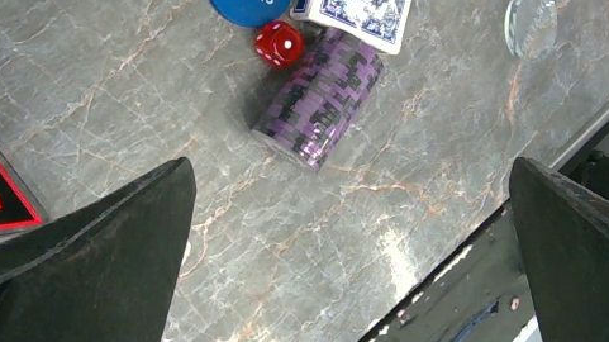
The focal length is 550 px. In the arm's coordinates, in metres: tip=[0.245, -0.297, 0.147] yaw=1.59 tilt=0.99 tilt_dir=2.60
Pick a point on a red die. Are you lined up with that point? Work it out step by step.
Red die: pixel (280, 42)
Spot straight below the gripper: (169, 122)
Offset right in the image ≈ 0.052 m
Offset up in the image ≈ 0.037 m
Image right, in the arm's axes = (cos(yaw), sin(yaw)) = (cos(1.59), sin(1.59)) = (-0.019, 1.000)
Image up, in the arm's axes = (-sin(yaw), cos(yaw)) = (-1.000, -0.019)
Move = offset right × image right + offset up × image up = 0.052 × (-0.019, 1.000) + 0.037 × (-1.000, -0.019) = (-0.038, 0.051) m
Target = tip + move = (0.245, -0.297) + (-0.038, 0.051) = (0.207, -0.246) m
Length of the move = √((-0.038)² + 0.051²) = 0.064 m
Lined up (within 0.02 m)? 0.064 ≥ 0.02, so no
